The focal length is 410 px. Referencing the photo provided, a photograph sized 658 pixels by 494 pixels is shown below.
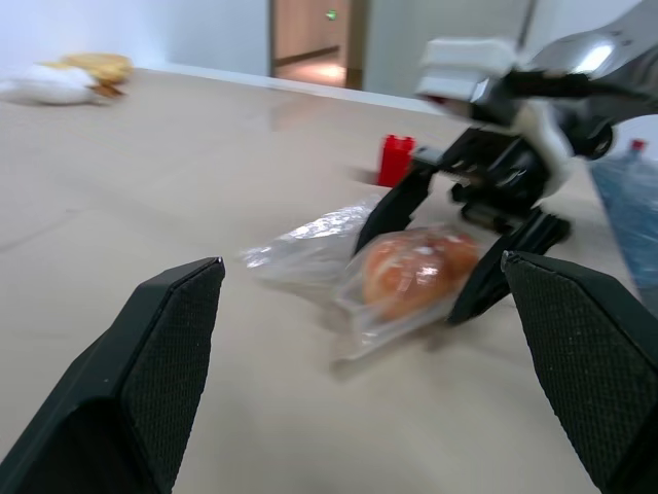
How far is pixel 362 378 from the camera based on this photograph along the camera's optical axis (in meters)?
0.190

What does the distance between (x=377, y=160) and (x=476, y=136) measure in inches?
8.00

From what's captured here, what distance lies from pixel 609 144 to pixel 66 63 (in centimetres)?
72.8

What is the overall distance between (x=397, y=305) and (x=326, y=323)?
0.130ft

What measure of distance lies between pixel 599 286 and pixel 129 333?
0.268ft

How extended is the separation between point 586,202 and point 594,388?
380mm

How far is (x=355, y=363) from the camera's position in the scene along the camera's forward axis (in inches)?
7.75

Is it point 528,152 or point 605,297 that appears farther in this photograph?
point 528,152

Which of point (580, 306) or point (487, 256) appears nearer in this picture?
point (580, 306)

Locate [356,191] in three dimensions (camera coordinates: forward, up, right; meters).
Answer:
(0.361, 0.050, 0.024)

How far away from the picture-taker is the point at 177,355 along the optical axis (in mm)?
71

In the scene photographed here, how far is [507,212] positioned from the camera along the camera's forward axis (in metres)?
0.235

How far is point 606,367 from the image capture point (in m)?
0.066

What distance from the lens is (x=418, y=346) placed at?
210 millimetres

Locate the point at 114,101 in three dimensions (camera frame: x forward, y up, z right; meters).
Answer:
(0.578, 0.212, -0.310)

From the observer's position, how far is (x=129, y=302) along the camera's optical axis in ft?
0.235

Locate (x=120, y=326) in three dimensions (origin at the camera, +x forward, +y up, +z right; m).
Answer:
(0.066, -0.013, -0.034)

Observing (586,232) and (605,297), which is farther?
(586,232)

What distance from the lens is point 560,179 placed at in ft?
0.725

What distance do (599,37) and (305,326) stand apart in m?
0.228

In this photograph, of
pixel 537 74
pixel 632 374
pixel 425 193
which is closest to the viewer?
pixel 632 374

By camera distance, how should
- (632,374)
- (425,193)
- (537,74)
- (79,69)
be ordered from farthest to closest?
(79,69) → (425,193) → (537,74) → (632,374)

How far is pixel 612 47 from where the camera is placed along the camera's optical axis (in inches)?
8.44
